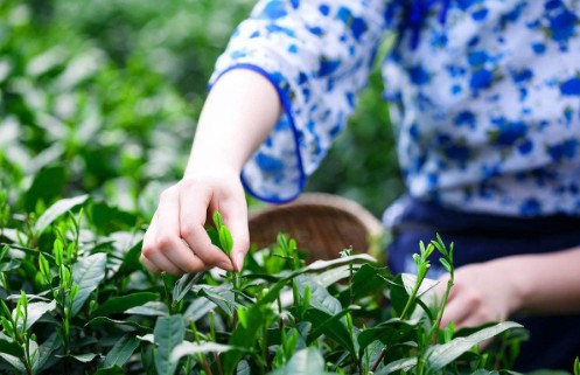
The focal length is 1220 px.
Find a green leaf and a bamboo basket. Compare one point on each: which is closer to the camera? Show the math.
Green leaf: pixel (463, 345), depth ≈ 101.0 cm
Bamboo basket: pixel (318, 226), depth ≈ 190.4 cm
Comparison: 101.0 < 190.4
Answer: green leaf
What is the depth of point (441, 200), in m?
1.633
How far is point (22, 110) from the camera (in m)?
1.802
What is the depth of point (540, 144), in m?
1.477
